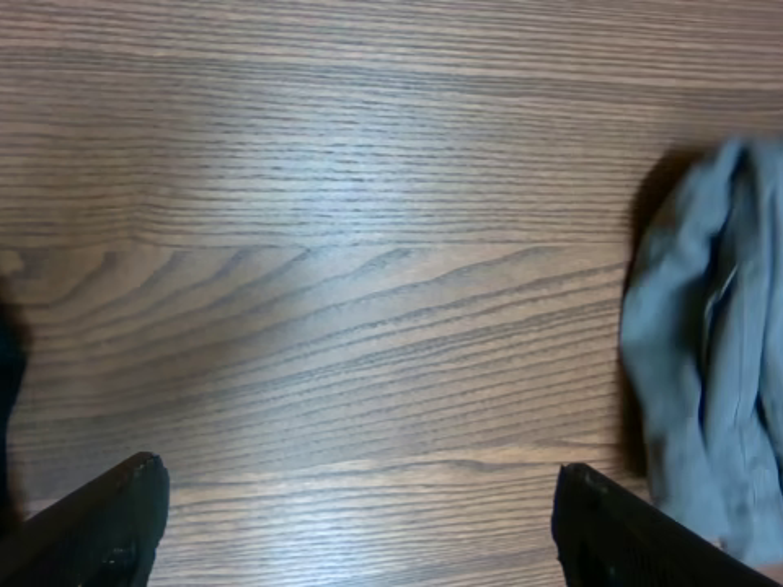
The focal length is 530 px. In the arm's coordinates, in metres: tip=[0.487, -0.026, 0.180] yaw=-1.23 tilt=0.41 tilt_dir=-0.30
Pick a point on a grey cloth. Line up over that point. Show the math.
Grey cloth: pixel (751, 325)
Going straight down, the gripper lands at: (271, 314)
Offset right in the picture ≈ 0.245 m
Offset up in the picture ≈ -0.004 m
Picture right, in the arm's axes = (cos(yaw), sin(yaw)) = (cos(-1.23), sin(-1.23)) = (0.334, -0.942)
Picture up, in the arm's axes = (-sin(yaw), cos(yaw)) = (0.942, 0.334)
Move = offset right * picture right + offset up * picture up = 0.245 * (0.334, -0.942) + (-0.004) * (0.942, 0.334) = (0.078, -0.232) m
New position = tip + move = (0.487, -0.026) + (0.078, -0.232) = (0.565, -0.258) m
Distance to move = sqrt(0.078^2 + (-0.232)^2) = 0.245 m
Already lined up (within 0.02 m)? 0.245 >= 0.02, so no
